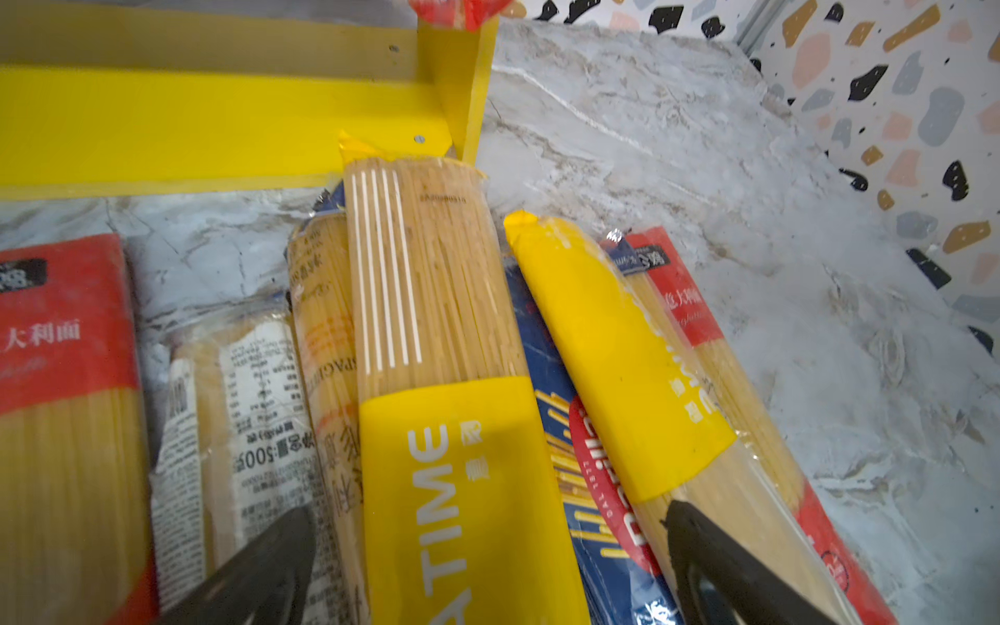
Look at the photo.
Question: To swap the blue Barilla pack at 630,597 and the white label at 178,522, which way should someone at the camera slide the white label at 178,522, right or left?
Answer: right

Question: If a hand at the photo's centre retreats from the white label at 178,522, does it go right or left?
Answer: right

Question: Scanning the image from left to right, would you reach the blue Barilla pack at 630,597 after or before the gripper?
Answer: after

